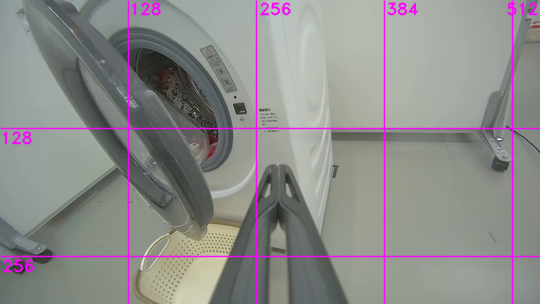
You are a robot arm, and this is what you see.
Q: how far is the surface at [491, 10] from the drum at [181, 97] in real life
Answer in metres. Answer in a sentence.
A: The Euclidean distance from the drum at [181, 97] to the surface at [491, 10] measures 0.922 m.
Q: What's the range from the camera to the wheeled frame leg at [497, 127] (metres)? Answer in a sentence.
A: The z-distance from the camera to the wheeled frame leg at [497, 127] is 0.717 m.
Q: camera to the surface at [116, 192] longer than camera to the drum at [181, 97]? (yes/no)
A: Yes
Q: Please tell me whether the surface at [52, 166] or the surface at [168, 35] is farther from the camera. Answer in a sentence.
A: From the camera's viewpoint, the farther of the surface at [52, 166] and the surface at [168, 35] is the surface at [52, 166].
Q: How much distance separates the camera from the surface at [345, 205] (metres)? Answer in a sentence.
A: The camera sees the surface at [345, 205] at a depth of 0.718 m.
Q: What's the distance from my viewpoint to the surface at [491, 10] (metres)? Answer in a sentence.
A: The estimated depth of the surface at [491, 10] from the camera is 0.559 m.
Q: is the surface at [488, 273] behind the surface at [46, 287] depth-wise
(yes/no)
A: No
